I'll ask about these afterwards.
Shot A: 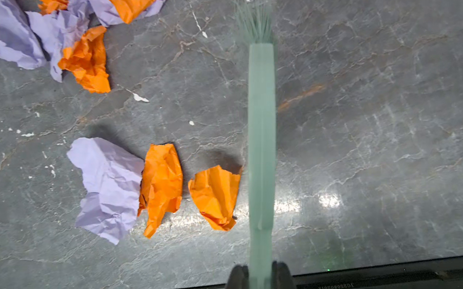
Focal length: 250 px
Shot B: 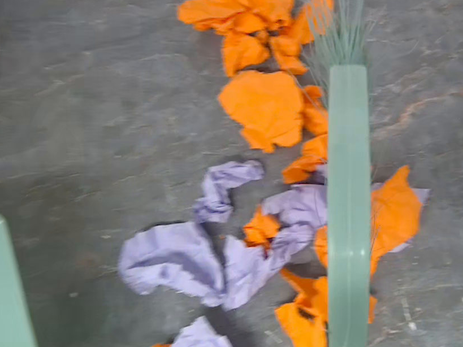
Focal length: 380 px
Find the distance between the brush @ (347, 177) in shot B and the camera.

8.0 cm

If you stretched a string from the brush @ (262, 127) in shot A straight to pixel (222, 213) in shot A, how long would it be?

16.2 cm

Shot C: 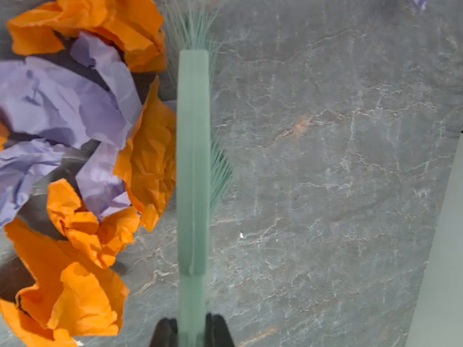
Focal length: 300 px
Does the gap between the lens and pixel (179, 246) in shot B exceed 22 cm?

Yes

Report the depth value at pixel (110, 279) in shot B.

37.5 cm

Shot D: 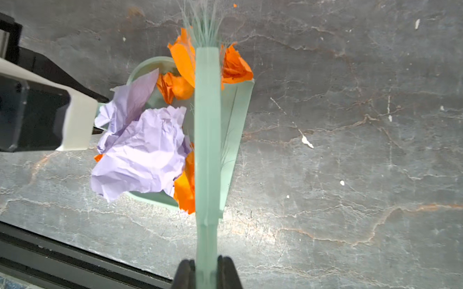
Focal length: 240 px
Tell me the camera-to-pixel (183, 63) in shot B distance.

42.1 cm

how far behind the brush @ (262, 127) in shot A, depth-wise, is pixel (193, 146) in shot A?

15.9 cm

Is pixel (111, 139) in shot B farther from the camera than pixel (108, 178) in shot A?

Yes

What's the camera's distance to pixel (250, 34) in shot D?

25.1 cm

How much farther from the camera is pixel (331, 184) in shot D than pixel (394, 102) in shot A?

6.2 cm

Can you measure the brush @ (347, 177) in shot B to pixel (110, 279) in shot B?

33.3 cm

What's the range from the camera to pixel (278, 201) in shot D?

26.7 cm

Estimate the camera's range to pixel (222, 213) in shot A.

23.2 cm

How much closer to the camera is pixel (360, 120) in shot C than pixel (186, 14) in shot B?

11.7 cm

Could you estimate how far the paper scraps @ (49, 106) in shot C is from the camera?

13.5 cm

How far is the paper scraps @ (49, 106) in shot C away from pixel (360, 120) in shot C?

25.2 cm

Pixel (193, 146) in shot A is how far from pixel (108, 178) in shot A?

8.0 cm

